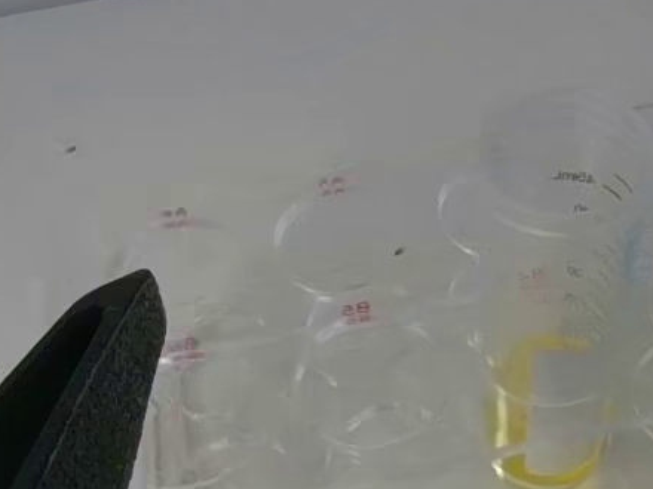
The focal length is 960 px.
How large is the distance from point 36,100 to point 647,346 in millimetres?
237

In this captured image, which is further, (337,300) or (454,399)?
(337,300)

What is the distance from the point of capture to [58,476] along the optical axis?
0.09m

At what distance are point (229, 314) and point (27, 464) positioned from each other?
0.21m

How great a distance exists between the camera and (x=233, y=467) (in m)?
0.27

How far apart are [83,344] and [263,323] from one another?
189 millimetres

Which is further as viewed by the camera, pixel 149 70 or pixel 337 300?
pixel 149 70

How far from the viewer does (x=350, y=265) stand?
30.4 cm

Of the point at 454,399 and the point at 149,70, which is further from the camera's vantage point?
the point at 149,70

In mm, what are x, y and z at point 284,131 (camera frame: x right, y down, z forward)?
(-13, -39, 345)

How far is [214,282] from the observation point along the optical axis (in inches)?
12.19

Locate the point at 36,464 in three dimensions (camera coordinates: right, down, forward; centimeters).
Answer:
(-2.5, 2.0, 8.8)

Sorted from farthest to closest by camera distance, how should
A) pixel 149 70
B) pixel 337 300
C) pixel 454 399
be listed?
pixel 149 70, pixel 337 300, pixel 454 399

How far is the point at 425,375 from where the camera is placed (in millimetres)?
274

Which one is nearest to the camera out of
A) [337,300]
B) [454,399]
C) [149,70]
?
[454,399]

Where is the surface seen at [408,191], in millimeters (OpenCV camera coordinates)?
(28, -17, 321)

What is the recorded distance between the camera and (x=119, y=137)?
35.5cm

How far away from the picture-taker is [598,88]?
0.34 metres

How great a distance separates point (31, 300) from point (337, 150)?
0.11m

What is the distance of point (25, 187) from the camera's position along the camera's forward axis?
34.6 centimetres

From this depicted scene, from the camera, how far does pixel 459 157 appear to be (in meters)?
0.33

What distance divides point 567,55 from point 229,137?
12.5 cm
